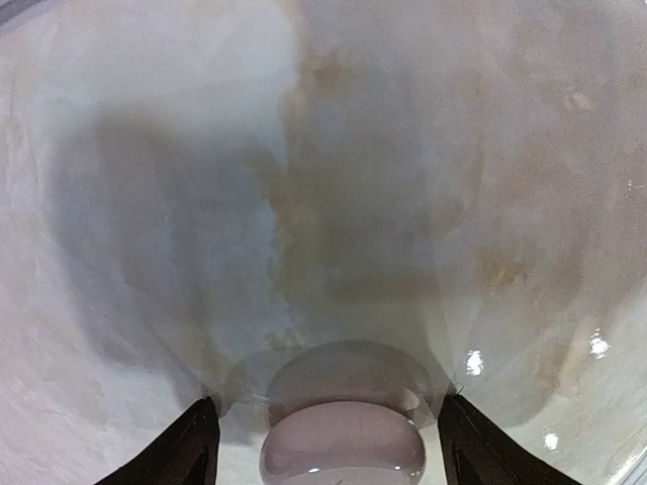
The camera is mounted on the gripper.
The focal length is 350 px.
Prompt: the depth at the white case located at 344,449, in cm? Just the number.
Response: 7.1

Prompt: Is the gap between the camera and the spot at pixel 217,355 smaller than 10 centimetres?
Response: yes

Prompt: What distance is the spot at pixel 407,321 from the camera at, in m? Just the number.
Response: 0.081

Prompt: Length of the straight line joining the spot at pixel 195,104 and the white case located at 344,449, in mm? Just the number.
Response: 83

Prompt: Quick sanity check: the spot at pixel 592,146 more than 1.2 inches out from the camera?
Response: yes

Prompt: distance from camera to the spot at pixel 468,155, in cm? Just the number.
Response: 6.7

